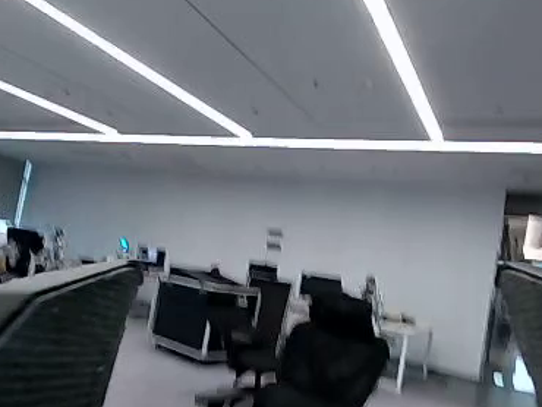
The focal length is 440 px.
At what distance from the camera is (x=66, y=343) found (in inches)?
2.75

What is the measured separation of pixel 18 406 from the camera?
2.37 inches

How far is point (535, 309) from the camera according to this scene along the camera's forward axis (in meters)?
0.076

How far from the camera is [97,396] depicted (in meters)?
0.078

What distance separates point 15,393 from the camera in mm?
60

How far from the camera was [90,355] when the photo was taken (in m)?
0.075

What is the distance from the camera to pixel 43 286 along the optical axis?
0.069 metres
